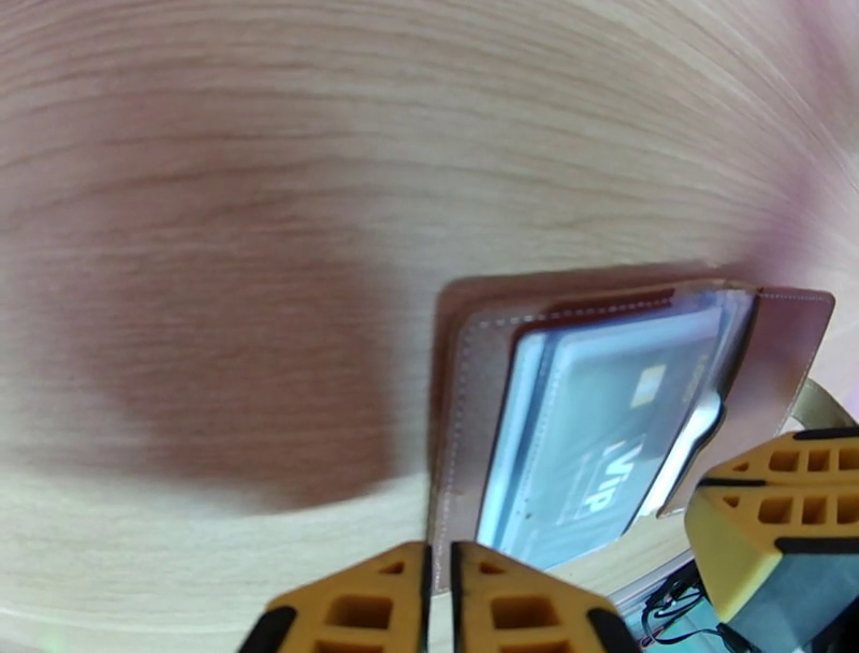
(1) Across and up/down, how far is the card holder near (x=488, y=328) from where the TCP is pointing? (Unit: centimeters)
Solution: Right: 0.8 cm, up: 4.7 cm.
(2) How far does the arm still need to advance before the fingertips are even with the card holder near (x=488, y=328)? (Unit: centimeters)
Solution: 1.7 cm.
